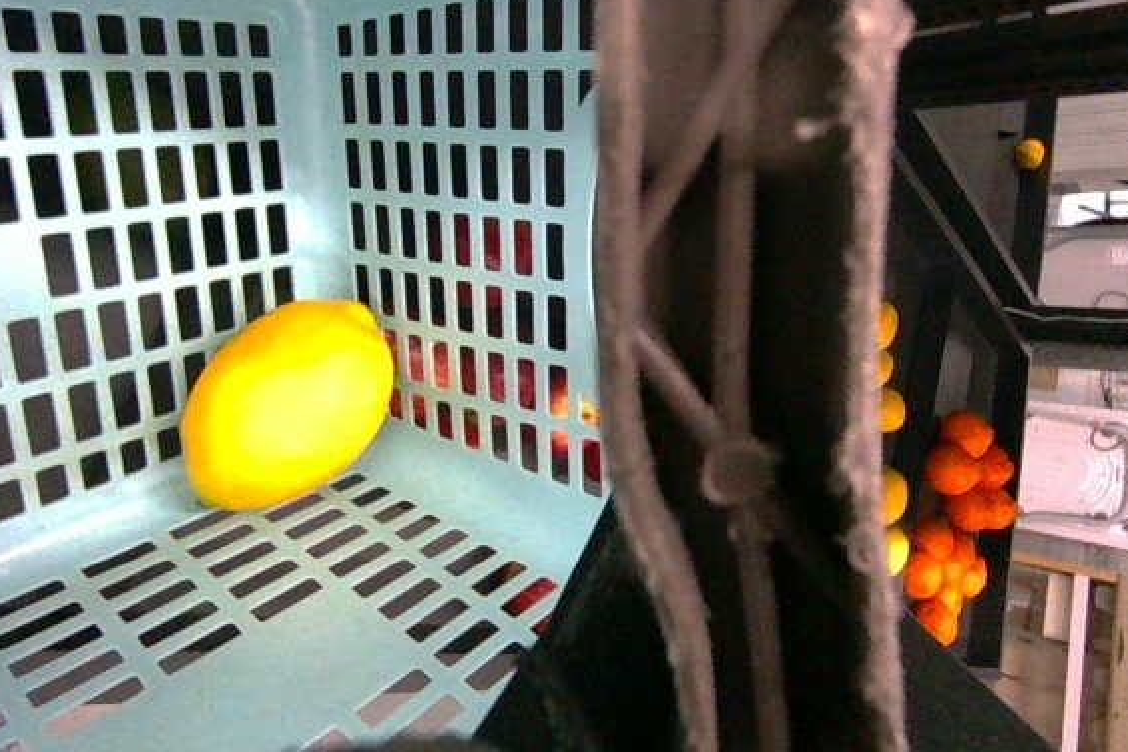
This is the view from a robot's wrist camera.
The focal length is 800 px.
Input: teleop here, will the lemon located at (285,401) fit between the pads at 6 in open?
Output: yes
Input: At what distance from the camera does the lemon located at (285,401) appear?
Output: 29.3 cm
